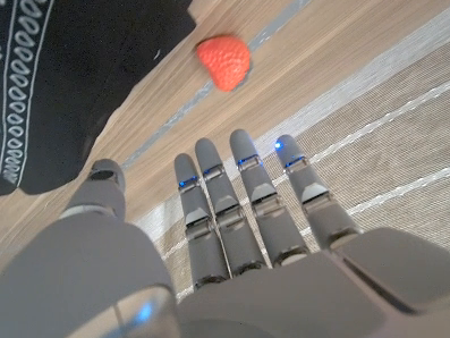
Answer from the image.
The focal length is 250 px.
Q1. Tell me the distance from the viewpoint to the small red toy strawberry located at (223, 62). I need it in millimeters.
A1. 226 mm

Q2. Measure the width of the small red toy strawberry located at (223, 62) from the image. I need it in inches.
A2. 1.6 in

